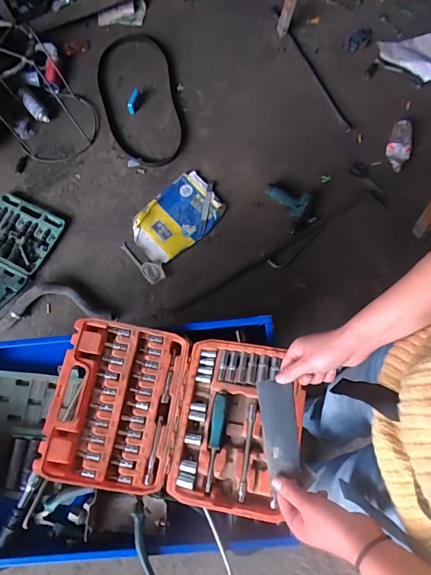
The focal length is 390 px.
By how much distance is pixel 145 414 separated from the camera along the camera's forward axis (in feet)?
2.01

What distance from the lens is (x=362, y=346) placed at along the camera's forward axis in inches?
18.86

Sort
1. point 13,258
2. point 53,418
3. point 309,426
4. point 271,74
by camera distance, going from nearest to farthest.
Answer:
point 53,418 → point 309,426 → point 13,258 → point 271,74

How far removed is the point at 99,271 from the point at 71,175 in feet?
1.25

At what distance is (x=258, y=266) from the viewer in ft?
4.70

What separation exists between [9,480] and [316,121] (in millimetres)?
1536

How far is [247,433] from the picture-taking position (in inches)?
23.64

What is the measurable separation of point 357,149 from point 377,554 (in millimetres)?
1509

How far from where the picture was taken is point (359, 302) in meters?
1.38

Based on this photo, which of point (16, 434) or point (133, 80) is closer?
point (16, 434)

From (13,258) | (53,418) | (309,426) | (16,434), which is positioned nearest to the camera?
(53,418)

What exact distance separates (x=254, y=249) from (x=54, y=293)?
28.70 inches

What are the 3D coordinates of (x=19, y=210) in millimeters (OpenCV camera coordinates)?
(-708, -277, 1402)

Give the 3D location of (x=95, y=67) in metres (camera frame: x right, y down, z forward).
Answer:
(-0.453, -0.829, 1.469)

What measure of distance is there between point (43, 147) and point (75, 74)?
0.30m

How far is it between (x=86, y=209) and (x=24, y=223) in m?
0.22

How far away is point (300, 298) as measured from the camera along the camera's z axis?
1401 millimetres

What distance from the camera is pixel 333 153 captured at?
60.81 inches

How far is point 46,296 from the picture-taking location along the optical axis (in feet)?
4.47

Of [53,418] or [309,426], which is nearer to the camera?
[53,418]

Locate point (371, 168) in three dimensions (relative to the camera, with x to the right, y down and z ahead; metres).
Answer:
(0.628, -0.480, 1.566)

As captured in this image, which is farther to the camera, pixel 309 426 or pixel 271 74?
pixel 271 74

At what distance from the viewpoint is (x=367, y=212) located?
5.022 feet
